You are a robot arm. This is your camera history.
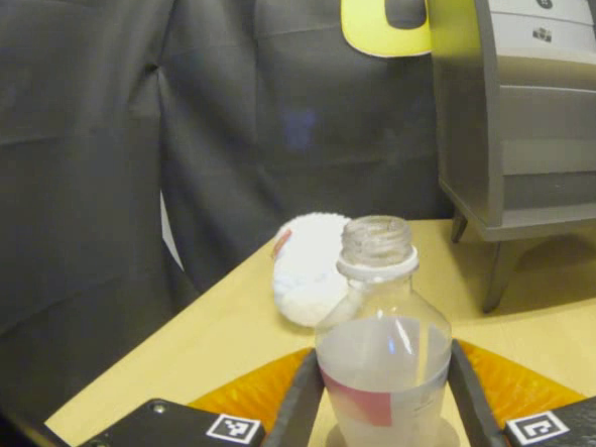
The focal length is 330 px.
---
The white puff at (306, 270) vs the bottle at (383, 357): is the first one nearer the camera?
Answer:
No.
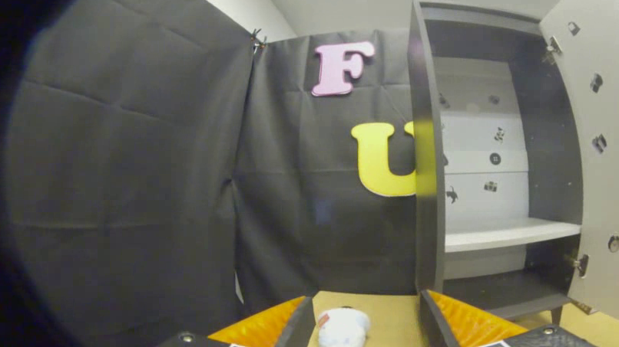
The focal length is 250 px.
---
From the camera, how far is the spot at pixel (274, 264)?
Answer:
Roughly 890 millimetres.
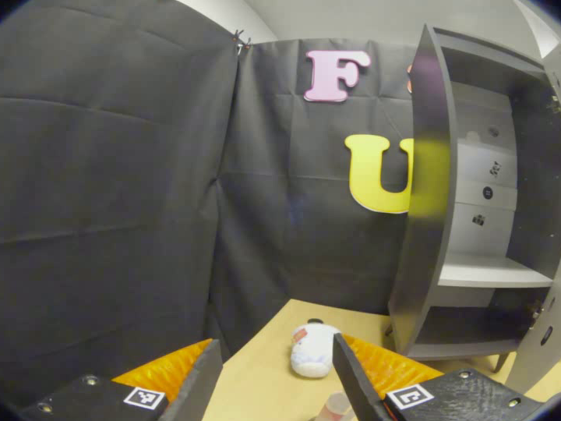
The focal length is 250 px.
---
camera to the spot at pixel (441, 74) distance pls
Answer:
Roughly 342 millimetres.
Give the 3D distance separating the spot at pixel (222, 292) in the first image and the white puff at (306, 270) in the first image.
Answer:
Roughly 209 millimetres.
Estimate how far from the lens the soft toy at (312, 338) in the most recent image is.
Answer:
Roughly 531 millimetres.
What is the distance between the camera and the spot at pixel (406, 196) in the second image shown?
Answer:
Roughly 810 millimetres.
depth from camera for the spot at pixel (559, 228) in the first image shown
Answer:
Roughly 248 millimetres.
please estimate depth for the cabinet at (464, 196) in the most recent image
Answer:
Roughly 607 millimetres.
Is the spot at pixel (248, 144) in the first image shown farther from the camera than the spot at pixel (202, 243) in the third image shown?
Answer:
No.
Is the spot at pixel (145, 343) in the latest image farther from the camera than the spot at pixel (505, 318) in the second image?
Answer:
Yes.
